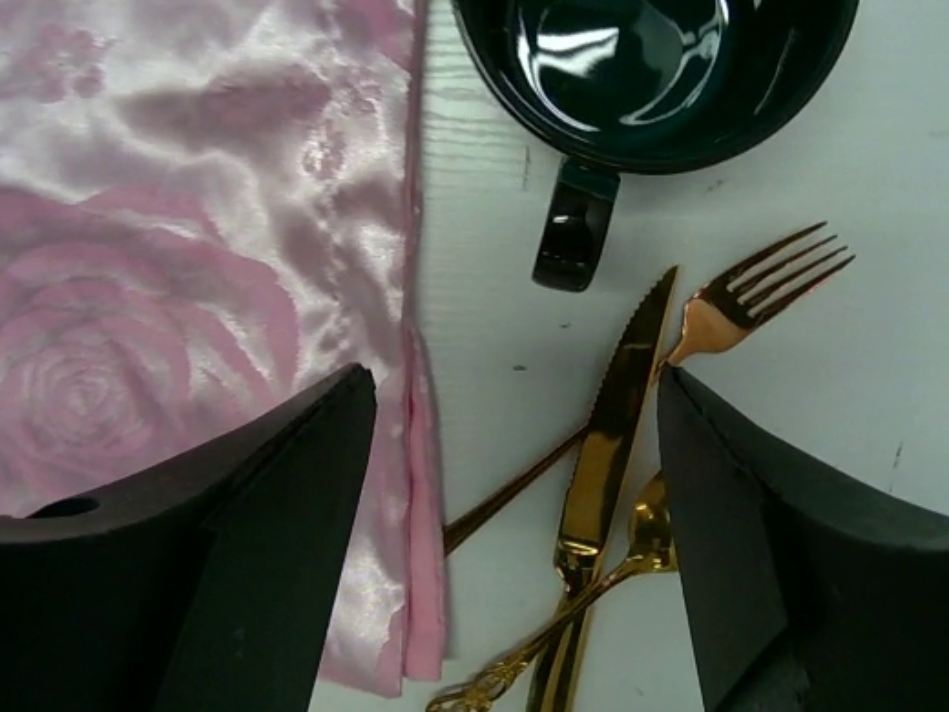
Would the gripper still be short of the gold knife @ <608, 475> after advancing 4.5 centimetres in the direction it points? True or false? False.
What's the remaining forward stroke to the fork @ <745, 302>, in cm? 7.6 centimetres.
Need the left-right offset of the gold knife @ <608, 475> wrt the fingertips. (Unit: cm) 2.9 centimetres right.
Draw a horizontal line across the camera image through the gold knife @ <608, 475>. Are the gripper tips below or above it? Above.
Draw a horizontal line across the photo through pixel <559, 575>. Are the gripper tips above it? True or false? True.
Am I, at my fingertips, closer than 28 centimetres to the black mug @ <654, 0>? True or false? True.
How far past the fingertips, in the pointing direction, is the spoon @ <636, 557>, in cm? 1.3 centimetres.
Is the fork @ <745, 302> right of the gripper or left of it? Right.
